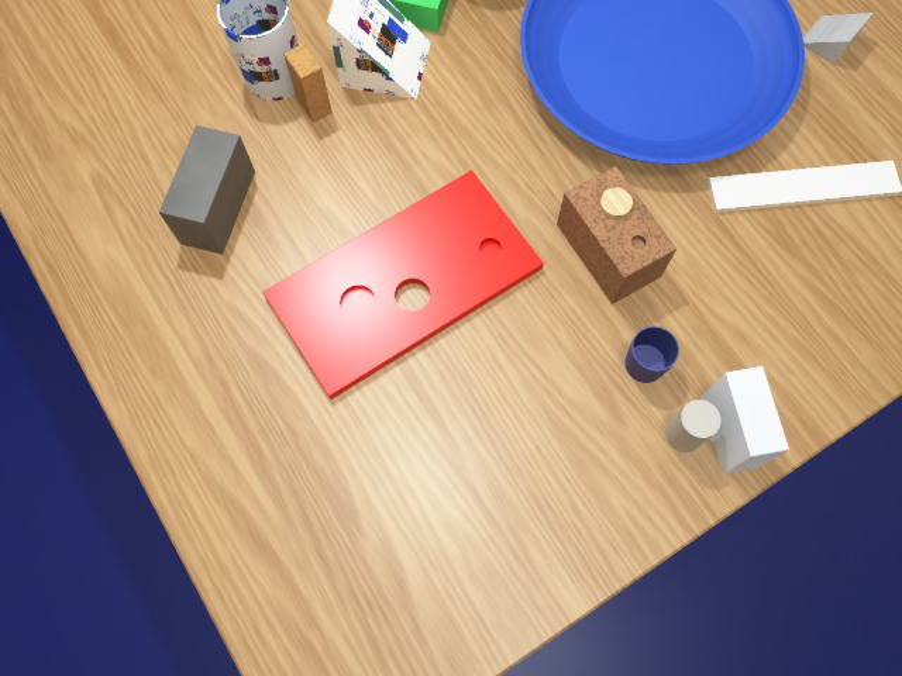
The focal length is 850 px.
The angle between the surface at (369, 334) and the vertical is 90°.
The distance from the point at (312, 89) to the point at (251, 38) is 0.064 metres.
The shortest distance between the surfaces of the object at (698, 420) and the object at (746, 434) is 0.007 metres.
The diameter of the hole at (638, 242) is 0.012 metres.
